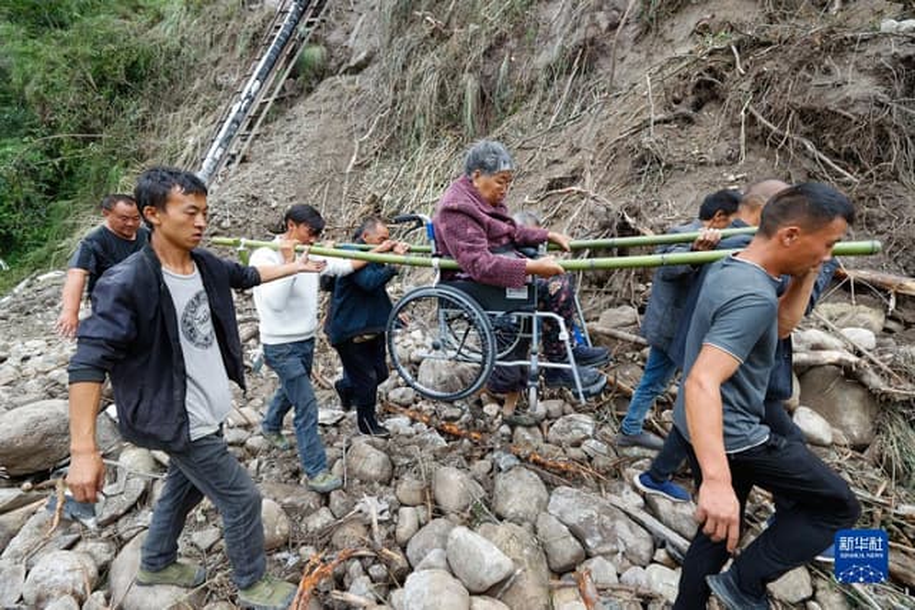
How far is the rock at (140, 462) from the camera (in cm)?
298.6
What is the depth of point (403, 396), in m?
3.678
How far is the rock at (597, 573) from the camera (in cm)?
224.6
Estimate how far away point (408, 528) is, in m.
2.488
